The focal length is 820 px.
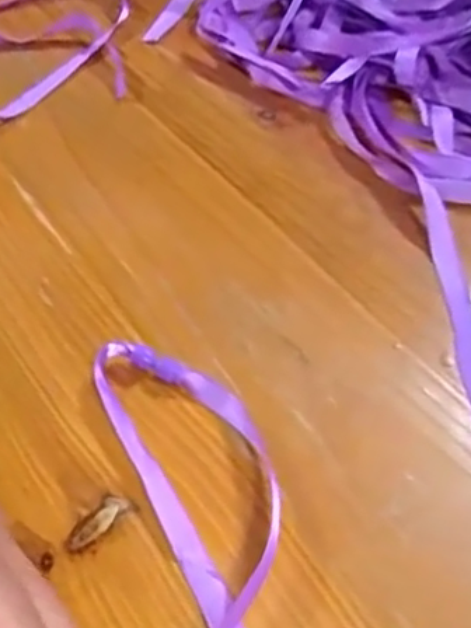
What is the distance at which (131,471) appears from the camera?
27.0 cm

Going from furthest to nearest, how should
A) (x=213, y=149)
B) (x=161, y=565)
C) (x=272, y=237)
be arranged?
(x=213, y=149) → (x=272, y=237) → (x=161, y=565)

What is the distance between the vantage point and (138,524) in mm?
259

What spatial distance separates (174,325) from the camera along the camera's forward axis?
1.061ft

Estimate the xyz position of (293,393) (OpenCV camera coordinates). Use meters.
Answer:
(0.021, 0.030, 0.301)

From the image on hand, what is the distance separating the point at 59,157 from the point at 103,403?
6.20 inches

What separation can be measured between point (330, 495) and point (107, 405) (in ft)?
0.275

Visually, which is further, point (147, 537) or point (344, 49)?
point (344, 49)

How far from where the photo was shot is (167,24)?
49.3 cm

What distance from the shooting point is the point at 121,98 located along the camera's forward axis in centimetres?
43.2

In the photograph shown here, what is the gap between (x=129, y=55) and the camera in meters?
0.460

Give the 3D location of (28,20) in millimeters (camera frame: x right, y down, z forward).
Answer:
(-123, -172, 496)

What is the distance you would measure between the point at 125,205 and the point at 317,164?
93 millimetres

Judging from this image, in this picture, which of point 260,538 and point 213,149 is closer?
point 260,538

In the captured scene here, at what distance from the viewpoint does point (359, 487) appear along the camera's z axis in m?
0.273

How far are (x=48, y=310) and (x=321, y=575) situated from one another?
0.501 ft

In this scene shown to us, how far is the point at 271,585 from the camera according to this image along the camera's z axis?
247mm

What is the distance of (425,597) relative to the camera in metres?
0.246

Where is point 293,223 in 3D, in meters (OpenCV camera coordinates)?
(0.025, -0.039, 0.368)

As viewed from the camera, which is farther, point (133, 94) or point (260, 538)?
point (133, 94)

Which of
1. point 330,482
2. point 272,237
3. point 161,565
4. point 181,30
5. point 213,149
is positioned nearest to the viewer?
point 161,565

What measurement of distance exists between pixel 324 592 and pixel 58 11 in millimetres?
393
